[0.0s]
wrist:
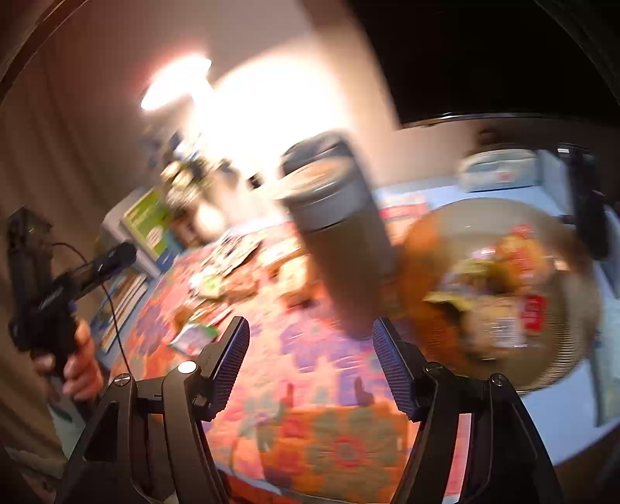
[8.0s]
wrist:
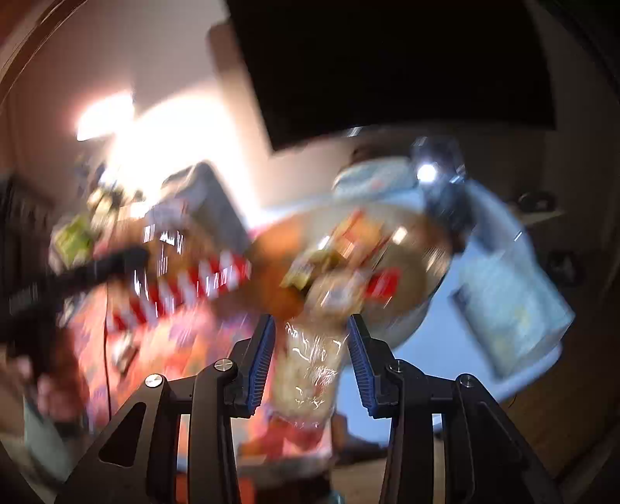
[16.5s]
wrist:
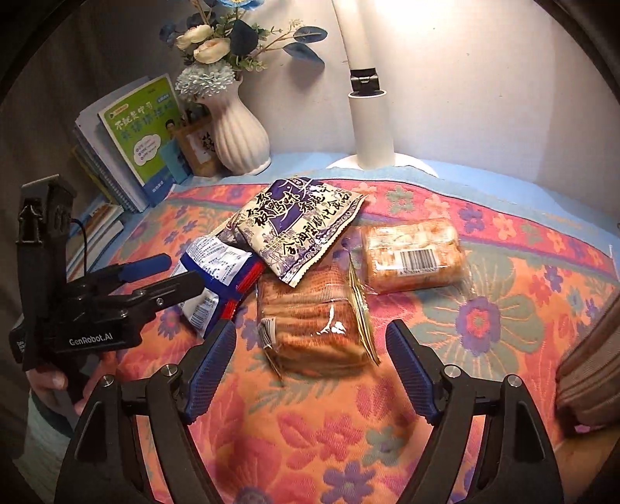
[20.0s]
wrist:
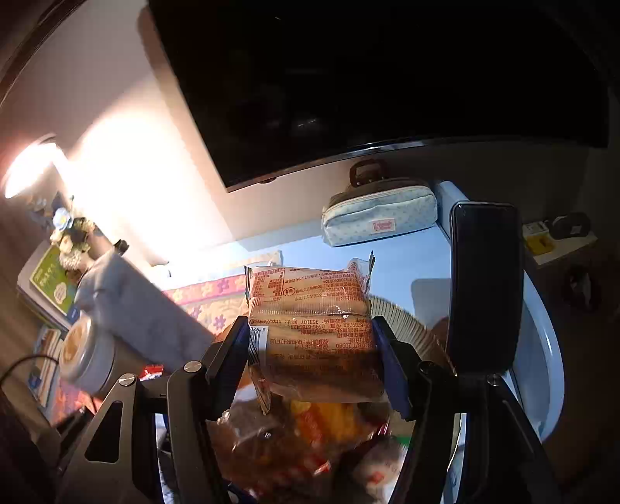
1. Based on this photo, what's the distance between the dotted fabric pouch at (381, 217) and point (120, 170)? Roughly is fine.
55 centimeters
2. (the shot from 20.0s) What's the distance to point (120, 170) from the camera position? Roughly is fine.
38 centimeters
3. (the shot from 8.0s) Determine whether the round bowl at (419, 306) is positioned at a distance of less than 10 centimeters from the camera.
no
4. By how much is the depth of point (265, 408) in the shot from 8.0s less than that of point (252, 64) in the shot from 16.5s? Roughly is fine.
5 centimeters
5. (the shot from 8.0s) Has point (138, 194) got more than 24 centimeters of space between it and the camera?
yes
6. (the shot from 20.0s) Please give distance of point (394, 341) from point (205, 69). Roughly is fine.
33 centimeters
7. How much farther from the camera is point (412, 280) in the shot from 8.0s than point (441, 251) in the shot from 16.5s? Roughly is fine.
14 centimeters
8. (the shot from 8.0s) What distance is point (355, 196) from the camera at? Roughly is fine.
54 centimeters
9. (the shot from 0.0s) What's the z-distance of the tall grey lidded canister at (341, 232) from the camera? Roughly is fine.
17 centimeters
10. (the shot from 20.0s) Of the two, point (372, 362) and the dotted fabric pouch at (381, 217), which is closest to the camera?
point (372, 362)
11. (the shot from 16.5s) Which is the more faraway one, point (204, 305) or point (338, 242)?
point (338, 242)
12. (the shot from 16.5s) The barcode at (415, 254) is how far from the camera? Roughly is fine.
16 centimeters
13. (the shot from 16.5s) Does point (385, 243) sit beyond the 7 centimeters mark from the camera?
yes
